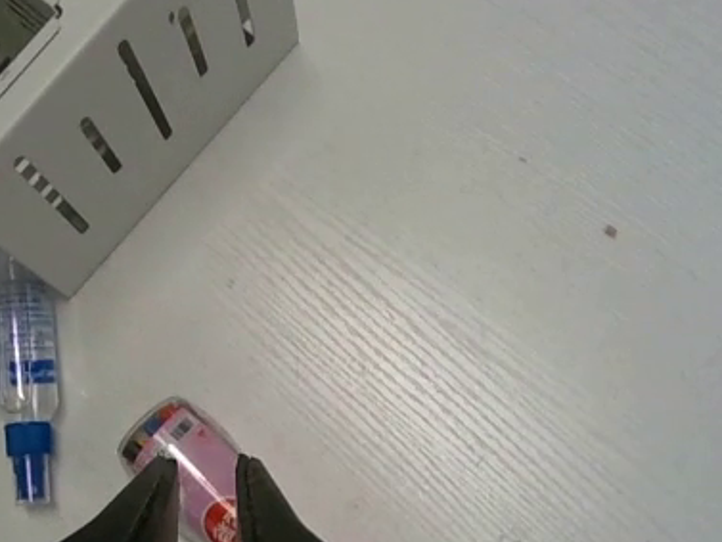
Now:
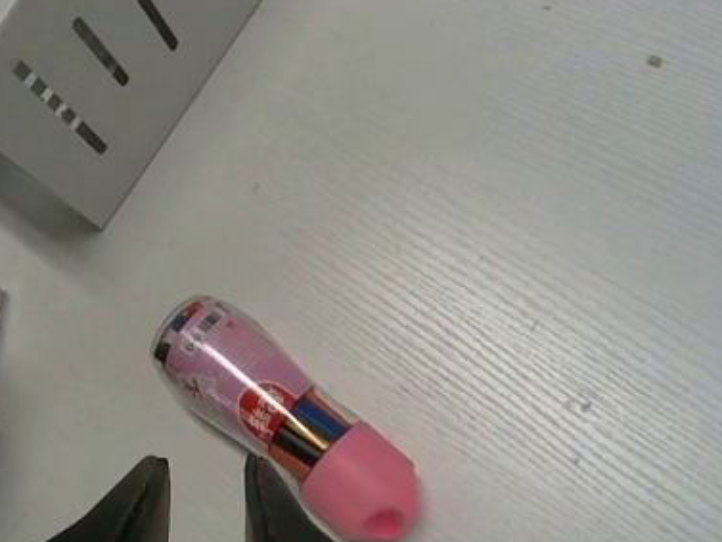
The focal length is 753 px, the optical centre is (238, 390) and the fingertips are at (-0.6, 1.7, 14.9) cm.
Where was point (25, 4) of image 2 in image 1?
[38, 107]
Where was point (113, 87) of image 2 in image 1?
[106, 174]
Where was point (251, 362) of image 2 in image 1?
[220, 475]
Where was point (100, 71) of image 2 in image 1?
[96, 162]
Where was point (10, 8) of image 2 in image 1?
[23, 112]
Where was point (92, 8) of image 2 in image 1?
[101, 108]
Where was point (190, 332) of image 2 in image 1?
[163, 437]
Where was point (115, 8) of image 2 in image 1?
[122, 107]
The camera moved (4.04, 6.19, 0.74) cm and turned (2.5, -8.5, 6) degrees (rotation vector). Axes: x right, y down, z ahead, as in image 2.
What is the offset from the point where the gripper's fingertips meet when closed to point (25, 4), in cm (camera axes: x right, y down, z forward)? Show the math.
In image 1: (38, 107)
Lens distortion: small
Without the rotation = (38, 107) rotated by (-2.5, 8.5, -6) degrees = (130, 167)
Parallax in y = 167 - 4 = 163 px
Pixels from centre = 167 - 390 = -223 px
Depth = (focal length * move down - pixels from centre * move ahead) / parallax = (753 * 6.19 - (-223) * 0.74) / 163 = (4661.07 - (-165.02)) / 163 = 4826.09 / 163 = 29.6 cm
Right of the camera ~ -8.4 cm
Down from the camera ~ -15.4 cm
Offset = (right, down, depth) - fingertips = (-8.4, -15.4, 29.6) - (-0.6, 1.7, 14.9) = (-7.8, -17.1, 14.7) cm
Between the fingers? no
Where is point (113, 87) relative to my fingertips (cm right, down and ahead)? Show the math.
In image 1: (106, 174)
Lens distortion: small
Without the rotation = (106, 174) rotated by (-2.5, 8.5, -6) degrees = (200, 221)
Parallax in y = 221 - 87 = 134 px
Pixels from centre = 221 - 390 = -169 px
Depth = (focal length * move down - pixels from centre * move ahead) / parallax = (753 * 6.19 - (-169) * 0.74) / 134 = (4661.07 - (-125.06)) / 134 = 4786.13 / 134 = 35.7 cm
Right of the camera = (x - centre x) * depth / focal length = (113 - 238) * 35.7 / 753 = -5.9 cm
Down from the camera = (y - centre y) * depth / focal length = (87 - 390) * 35.7 / 753 = -14.4 cm
Offset = (right, down, depth) - fingertips = (-5.9, -14.4, 35.7) - (-0.6, 1.7, 14.9) = (-5.3, -16.1, 20.8) cm
Between the fingers? no
